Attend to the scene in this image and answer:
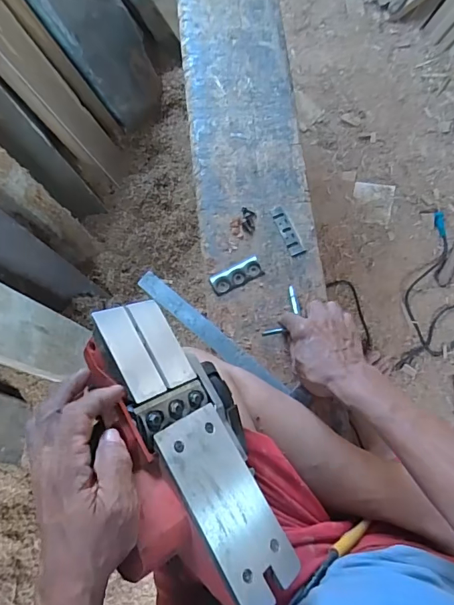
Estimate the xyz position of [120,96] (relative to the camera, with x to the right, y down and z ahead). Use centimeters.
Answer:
(-29.6, -57.6, 120.6)

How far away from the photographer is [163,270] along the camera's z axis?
1.174 m

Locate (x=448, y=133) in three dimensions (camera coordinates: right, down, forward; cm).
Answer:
(68.9, -52.6, 134.6)

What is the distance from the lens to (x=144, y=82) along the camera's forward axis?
1.248 m

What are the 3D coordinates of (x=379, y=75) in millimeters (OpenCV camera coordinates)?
(495, -737, 1406)

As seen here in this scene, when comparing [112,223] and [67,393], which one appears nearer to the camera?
[67,393]

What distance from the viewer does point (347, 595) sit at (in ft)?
1.293

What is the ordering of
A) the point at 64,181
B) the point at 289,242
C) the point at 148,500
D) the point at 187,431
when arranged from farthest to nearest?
the point at 64,181, the point at 289,242, the point at 187,431, the point at 148,500

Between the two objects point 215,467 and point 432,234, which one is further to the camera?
point 432,234

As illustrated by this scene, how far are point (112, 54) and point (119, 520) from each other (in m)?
1.170

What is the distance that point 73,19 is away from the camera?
1.015 m

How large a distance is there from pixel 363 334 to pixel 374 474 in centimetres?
75.7

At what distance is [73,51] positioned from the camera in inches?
41.40

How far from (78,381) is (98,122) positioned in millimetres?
987

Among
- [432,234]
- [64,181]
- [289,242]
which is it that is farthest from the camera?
[432,234]

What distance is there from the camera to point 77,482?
307 mm

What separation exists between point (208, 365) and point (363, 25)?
1.475 meters

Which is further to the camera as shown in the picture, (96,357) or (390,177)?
(390,177)

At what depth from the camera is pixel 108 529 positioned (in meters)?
0.298

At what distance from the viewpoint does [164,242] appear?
1170 mm

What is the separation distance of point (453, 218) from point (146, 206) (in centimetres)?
88.7

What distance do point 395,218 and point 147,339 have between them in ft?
3.611

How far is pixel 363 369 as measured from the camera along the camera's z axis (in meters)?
0.489
